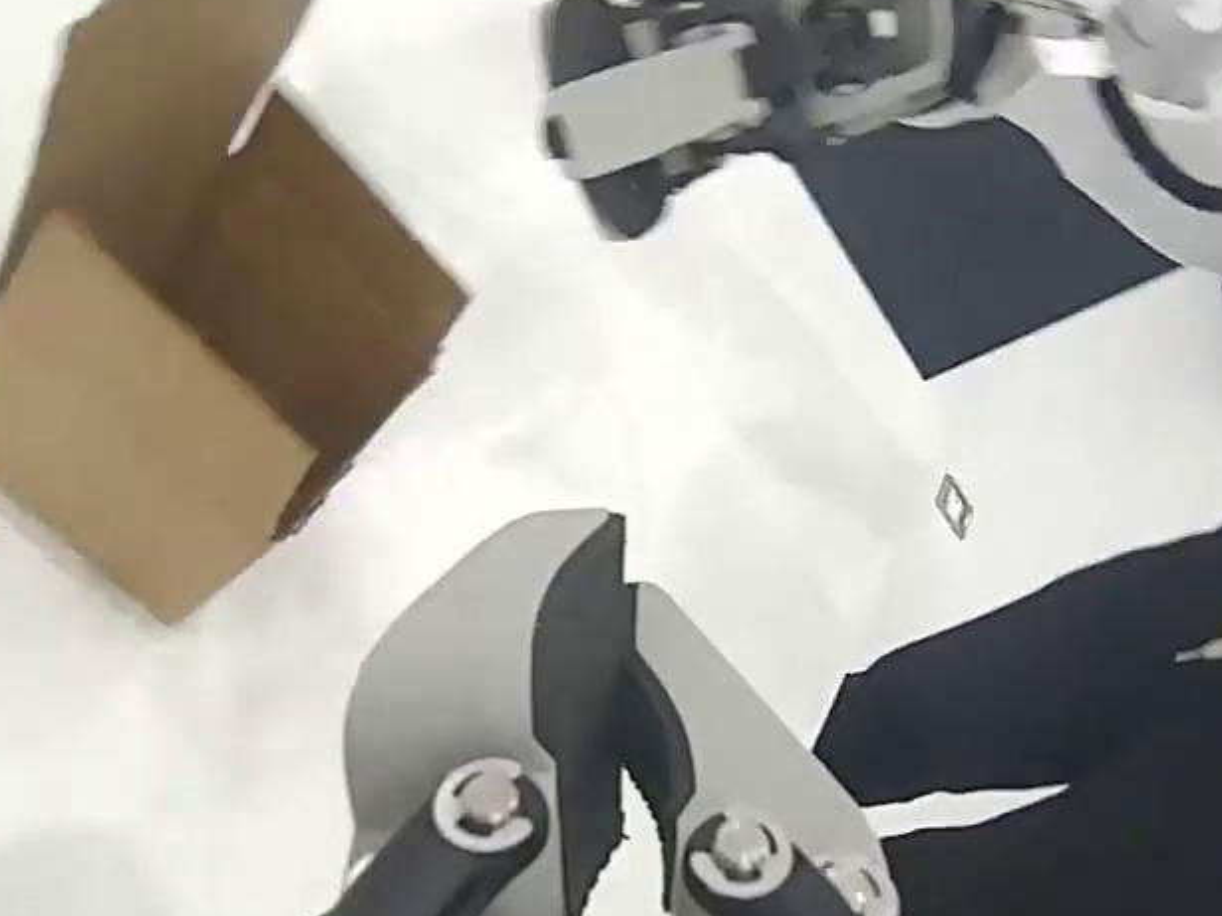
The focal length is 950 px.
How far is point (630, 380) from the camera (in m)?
0.458
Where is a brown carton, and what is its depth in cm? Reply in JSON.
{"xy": [189, 382], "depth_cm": 20.2}
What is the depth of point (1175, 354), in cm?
390.8
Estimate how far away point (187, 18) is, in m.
0.170
